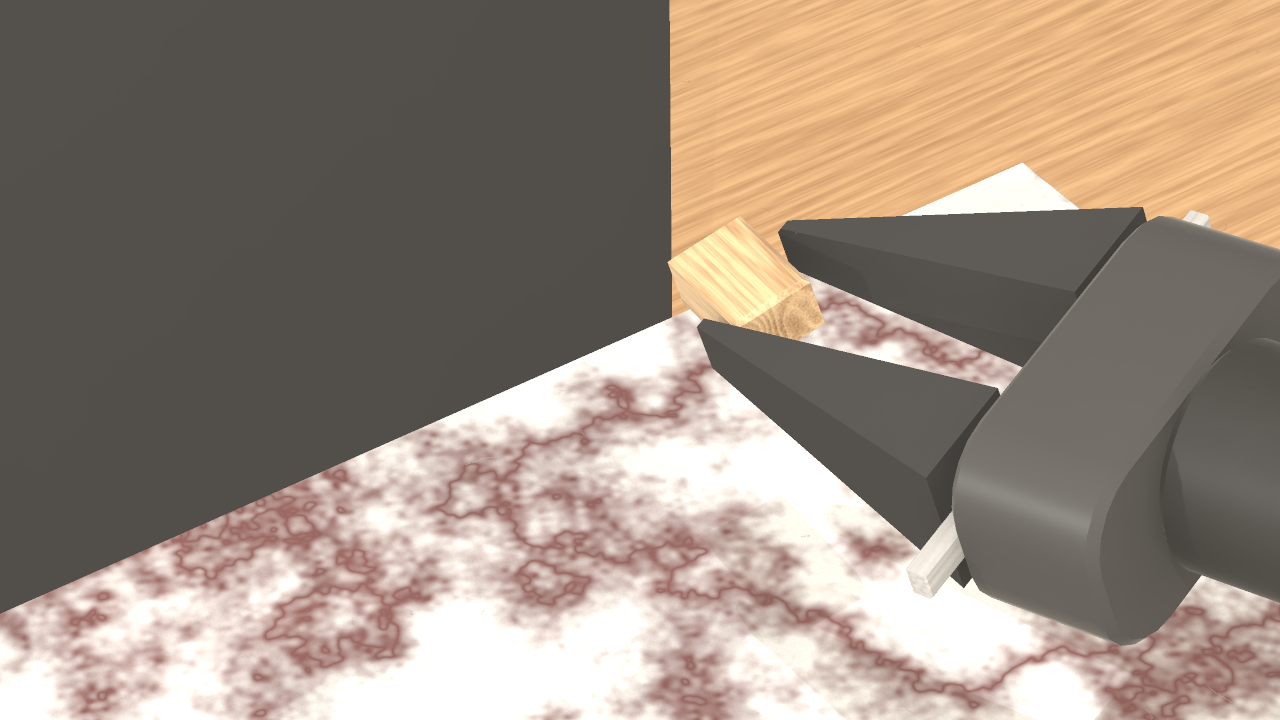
Tell me how wide the block is.
1: 0.9 inches
2: 1.6 inches
3: 2.8 inches
4: 0.5 inches
Answer: 1
Tell me how far into the scene the block sits, measured from the camera.
1: 43.1 inches
2: 92.7 inches
Answer: 1
